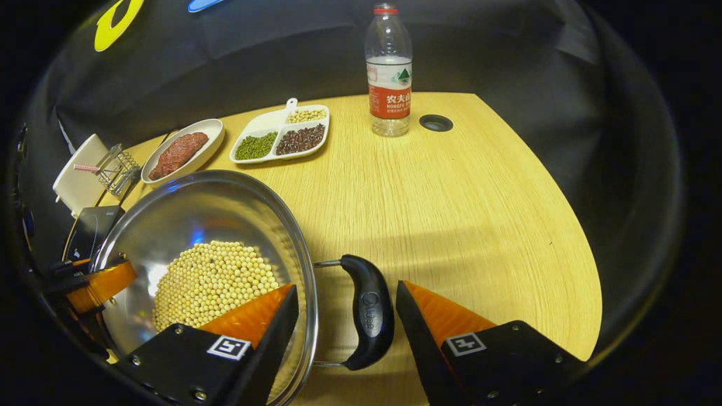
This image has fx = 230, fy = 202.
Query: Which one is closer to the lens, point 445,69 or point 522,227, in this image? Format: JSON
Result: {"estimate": "point 522,227"}
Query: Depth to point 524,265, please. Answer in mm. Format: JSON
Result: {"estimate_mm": 167}
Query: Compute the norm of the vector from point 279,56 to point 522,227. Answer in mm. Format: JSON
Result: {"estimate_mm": 501}
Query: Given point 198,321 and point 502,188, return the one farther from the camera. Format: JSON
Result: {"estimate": "point 502,188"}
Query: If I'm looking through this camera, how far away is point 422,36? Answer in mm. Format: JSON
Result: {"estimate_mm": 300}
